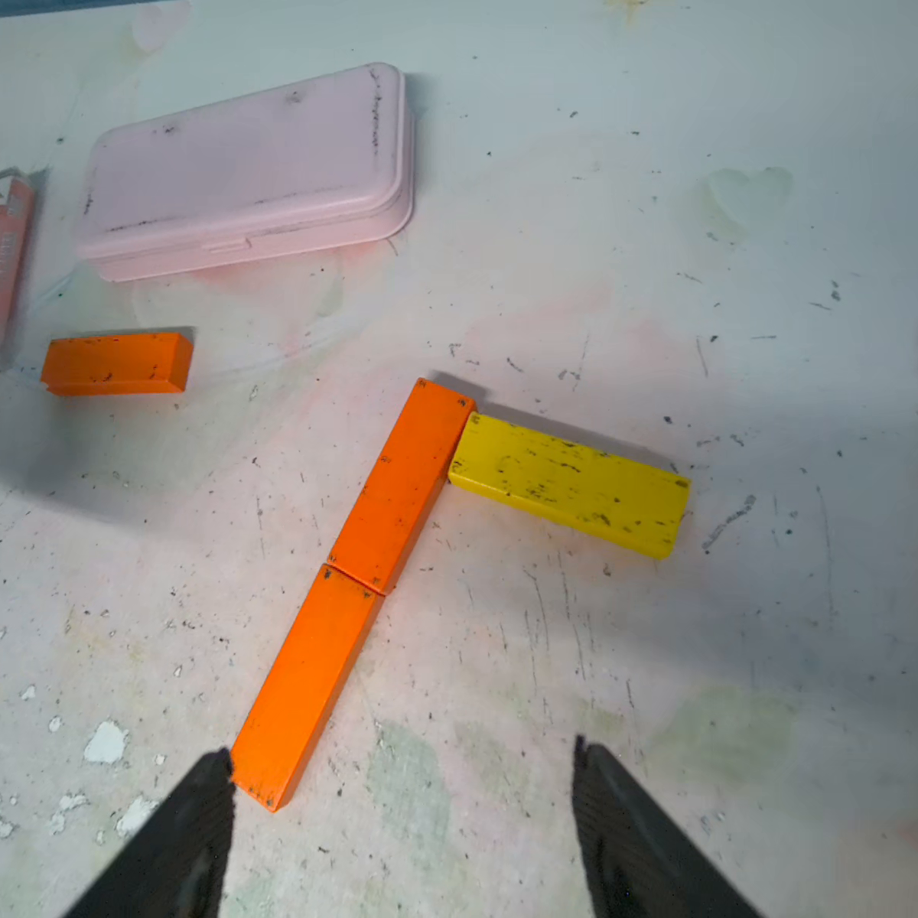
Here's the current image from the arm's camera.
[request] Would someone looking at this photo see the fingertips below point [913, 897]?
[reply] Nope.
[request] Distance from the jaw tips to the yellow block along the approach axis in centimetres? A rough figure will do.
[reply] 12
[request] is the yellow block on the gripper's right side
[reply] Yep.
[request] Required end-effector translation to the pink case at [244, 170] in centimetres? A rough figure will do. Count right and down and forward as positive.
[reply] [-8, -10, 25]
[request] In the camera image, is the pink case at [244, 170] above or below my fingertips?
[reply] Above.
